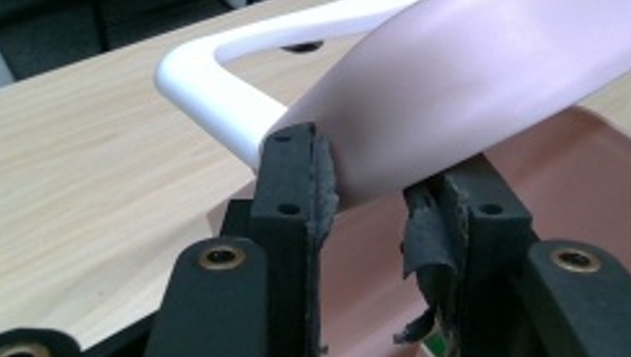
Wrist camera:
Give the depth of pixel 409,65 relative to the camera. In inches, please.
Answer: 3.2 inches.
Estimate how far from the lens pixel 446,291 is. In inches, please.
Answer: 3.1 inches.
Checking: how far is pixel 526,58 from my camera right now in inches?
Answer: 3.1 inches.
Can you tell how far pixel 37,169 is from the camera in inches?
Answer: 16.5 inches.
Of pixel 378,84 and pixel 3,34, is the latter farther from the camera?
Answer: Yes.
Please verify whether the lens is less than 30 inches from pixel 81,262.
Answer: Yes.
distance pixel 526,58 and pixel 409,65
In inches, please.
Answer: 0.6 inches.
